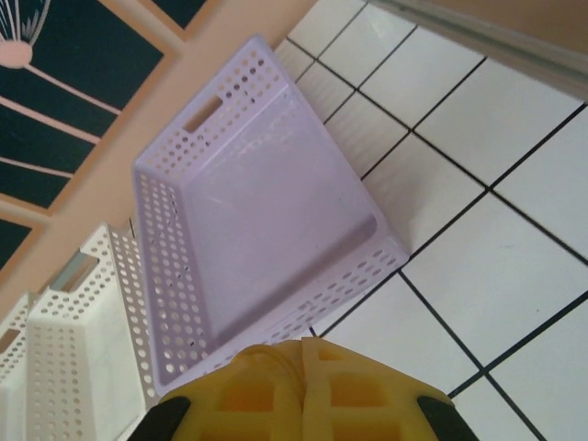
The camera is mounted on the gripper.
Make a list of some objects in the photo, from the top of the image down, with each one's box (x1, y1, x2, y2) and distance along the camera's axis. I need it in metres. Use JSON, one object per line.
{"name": "purple plastic basket", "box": [133, 36, 408, 395], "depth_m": 0.436}
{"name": "white plastic basket", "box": [27, 226, 145, 441], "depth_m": 0.517}

